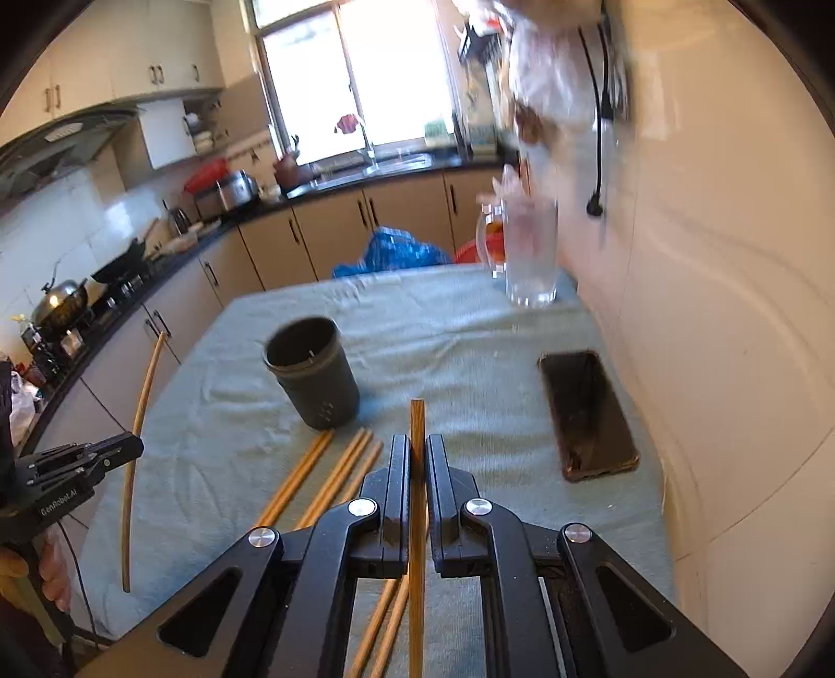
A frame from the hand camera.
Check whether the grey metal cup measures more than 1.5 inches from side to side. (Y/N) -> Y
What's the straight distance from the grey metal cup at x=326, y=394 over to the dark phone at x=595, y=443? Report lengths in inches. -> around 10.6 inches
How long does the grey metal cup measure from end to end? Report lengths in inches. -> around 4.8 inches
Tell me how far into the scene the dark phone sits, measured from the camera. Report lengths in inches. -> around 10.2 inches
